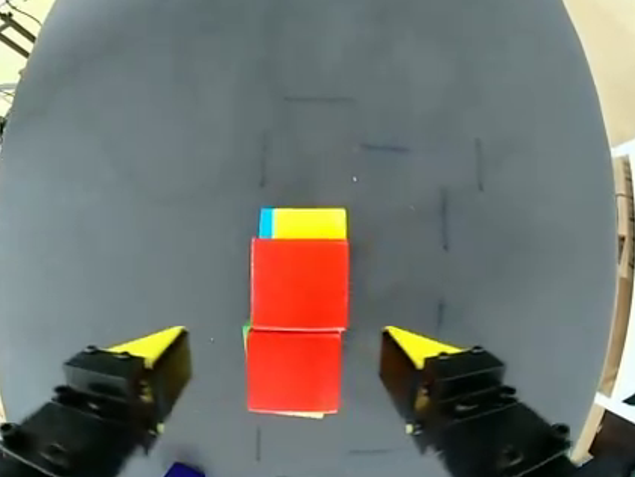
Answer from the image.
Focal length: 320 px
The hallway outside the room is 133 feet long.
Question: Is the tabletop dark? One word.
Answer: Yes

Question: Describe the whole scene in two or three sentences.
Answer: Two red blocks sit next to each other on a dark gray surface, with bits of yellow, blue and green showing around their edges. Black gripper fingers with yellow parts reach in from the lower left and lower right. Short dark marks are scattered on the surface, and part of a dark blue object shows at the bottom edge.

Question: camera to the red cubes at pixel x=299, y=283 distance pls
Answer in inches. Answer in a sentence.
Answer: That's 4.7 inches.

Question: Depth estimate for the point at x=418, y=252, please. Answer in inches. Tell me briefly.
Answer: Somewhere near 8.4 inches.

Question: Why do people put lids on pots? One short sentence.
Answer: Lids trap heat and steam so food cooks faster.

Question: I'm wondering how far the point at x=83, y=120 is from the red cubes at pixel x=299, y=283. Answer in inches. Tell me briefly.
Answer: 10.4 inches or so.

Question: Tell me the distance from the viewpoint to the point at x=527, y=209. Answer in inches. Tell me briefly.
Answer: Around 8.4 inches.

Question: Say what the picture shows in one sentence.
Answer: A gripper's two fingers are positioned on either side of colorful blocks on a dark gray surface.

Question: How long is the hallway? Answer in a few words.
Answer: 133 feet

